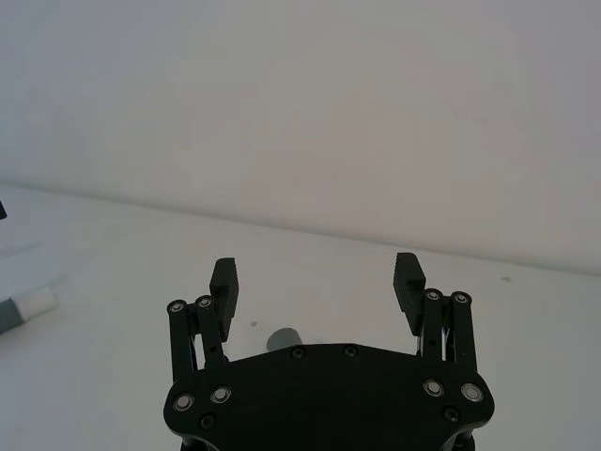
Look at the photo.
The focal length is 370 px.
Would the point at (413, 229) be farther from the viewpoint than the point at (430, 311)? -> yep
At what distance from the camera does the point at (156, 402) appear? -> About 265 mm from the camera.
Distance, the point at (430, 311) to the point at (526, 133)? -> Estimated: 303 mm.
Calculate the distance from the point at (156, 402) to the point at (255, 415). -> Around 207 mm, point to point.
